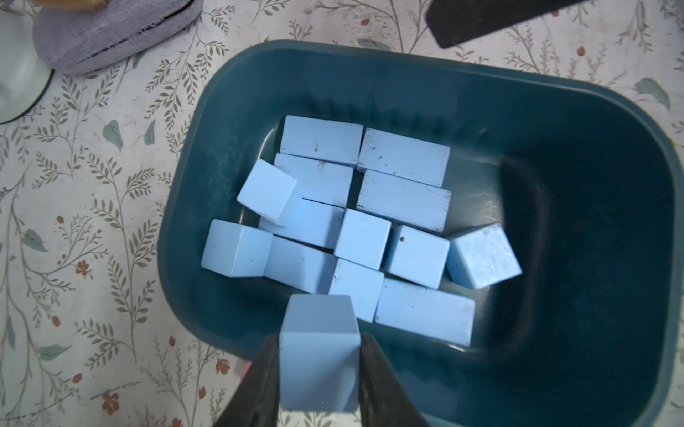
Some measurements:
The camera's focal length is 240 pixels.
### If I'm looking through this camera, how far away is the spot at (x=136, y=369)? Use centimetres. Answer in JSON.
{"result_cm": 18.7}

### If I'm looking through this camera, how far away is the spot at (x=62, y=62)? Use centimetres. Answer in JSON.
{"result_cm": 20.5}

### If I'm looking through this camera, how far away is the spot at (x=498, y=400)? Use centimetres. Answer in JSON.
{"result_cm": 13.1}

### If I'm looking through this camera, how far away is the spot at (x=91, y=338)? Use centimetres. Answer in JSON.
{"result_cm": 19.4}

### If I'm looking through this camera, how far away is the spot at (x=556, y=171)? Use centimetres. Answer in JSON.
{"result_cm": 15.6}

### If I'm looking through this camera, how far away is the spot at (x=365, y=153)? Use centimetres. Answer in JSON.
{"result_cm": 16.9}

